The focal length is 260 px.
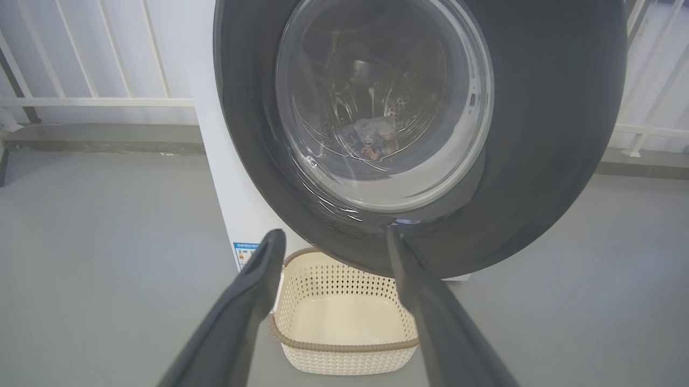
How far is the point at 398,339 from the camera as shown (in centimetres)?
54.1

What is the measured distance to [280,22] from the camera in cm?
36.0

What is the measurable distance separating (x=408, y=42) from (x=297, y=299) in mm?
549

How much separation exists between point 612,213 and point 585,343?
2.451ft

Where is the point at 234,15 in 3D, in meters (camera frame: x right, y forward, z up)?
(-0.146, 0.338, 0.227)

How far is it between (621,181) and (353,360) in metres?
1.642

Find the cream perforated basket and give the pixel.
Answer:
(344, 344)

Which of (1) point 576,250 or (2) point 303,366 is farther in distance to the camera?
(1) point 576,250

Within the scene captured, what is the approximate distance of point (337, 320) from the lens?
1.905 feet

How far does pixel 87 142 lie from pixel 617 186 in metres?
2.435

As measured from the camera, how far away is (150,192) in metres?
0.921

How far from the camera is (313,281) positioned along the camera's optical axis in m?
0.602

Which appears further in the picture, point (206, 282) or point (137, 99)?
point (137, 99)

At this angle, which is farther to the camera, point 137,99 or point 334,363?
point 137,99

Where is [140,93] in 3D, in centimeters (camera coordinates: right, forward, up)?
(-87.8, 109.5, 40.8)

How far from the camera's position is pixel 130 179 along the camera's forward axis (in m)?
0.990

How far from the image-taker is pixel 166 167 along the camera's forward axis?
42.35 inches

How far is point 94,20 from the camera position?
928mm
